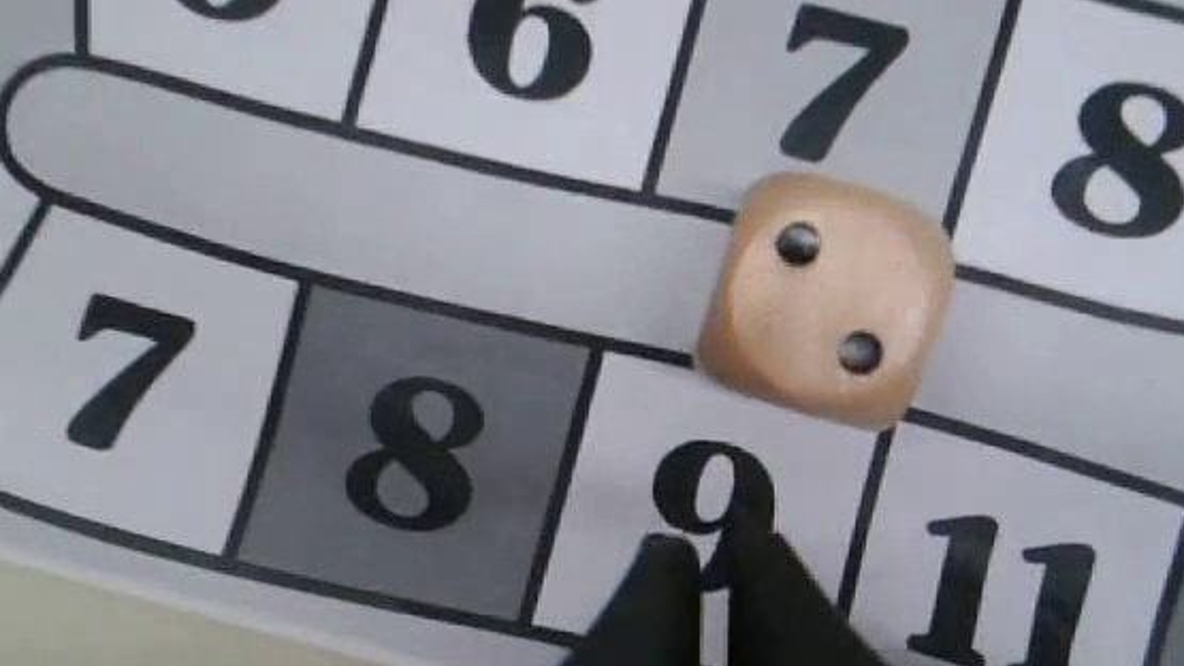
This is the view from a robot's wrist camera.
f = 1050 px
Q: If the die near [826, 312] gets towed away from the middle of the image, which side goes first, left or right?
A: Right.
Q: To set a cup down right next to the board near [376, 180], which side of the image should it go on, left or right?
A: Left.
